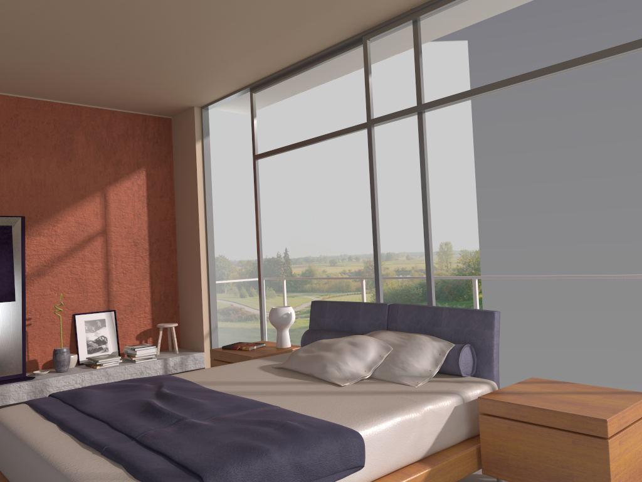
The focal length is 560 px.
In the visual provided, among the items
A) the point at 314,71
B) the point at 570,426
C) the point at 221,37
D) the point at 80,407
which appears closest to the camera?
the point at 570,426

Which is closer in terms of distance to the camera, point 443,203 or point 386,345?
point 386,345

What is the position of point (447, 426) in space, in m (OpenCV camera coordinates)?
(0.63, 0.93, 2.78)

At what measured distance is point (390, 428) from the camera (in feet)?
8.24

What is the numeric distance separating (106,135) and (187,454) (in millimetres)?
5201

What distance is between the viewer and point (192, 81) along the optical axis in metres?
5.68

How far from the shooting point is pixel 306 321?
2339cm

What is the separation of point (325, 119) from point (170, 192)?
17501mm

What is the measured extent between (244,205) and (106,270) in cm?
1722

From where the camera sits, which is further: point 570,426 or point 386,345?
point 386,345

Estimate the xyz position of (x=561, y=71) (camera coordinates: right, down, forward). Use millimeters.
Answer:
(1472, -1039, 3405)

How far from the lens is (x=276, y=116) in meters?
23.6

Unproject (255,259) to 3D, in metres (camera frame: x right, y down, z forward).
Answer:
(-2.76, 0.78, 23.39)

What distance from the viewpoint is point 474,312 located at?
11.1 feet

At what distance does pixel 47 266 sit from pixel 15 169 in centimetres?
105

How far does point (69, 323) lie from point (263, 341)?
241 centimetres

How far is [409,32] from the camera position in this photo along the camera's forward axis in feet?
15.4

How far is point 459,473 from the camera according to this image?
2.73m

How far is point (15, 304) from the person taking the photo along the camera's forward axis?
5.32 meters

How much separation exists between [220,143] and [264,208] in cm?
334

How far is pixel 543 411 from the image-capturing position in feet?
8.38

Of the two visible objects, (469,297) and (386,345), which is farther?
(469,297)

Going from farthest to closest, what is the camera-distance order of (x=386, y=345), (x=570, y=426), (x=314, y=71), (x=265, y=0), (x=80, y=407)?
(x=314, y=71) → (x=265, y=0) → (x=386, y=345) → (x=80, y=407) → (x=570, y=426)
